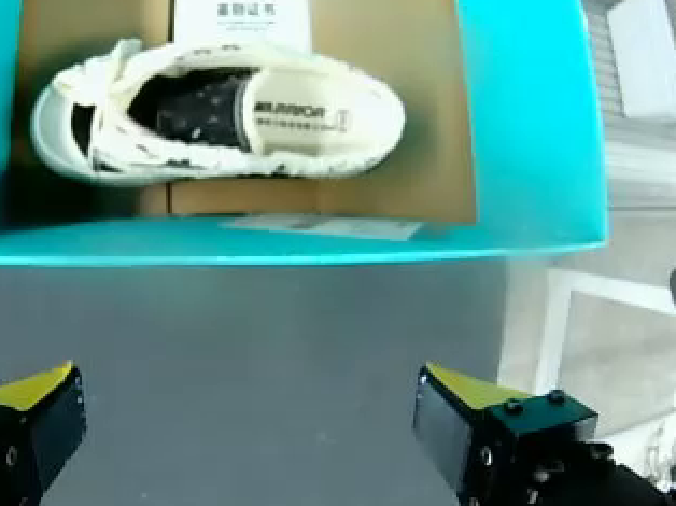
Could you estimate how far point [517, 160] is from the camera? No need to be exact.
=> Around 31 cm
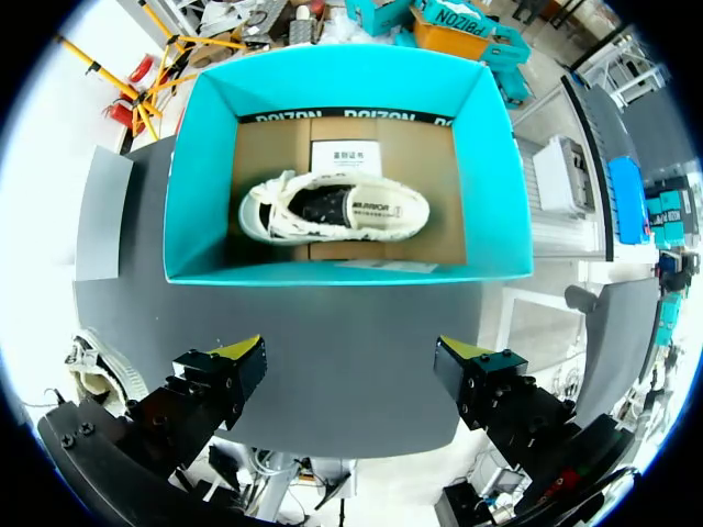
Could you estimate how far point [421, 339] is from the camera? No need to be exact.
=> Around 35 cm
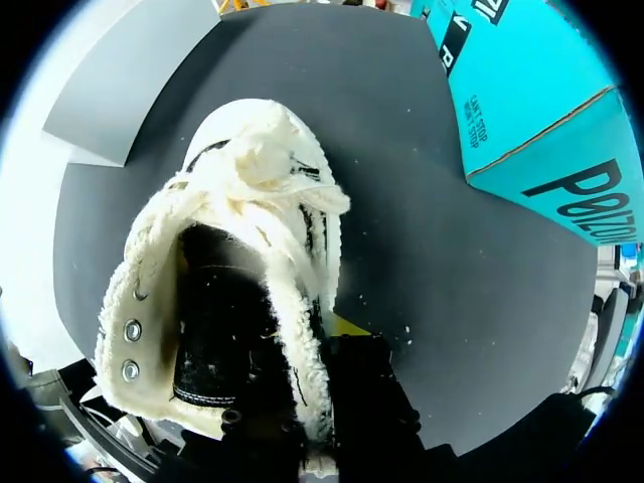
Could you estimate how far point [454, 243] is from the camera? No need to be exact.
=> Around 14 cm
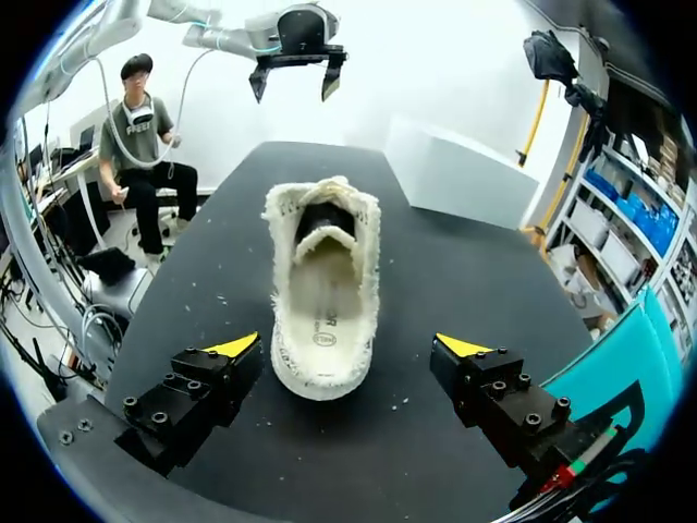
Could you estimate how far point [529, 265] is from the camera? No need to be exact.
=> Around 35 cm
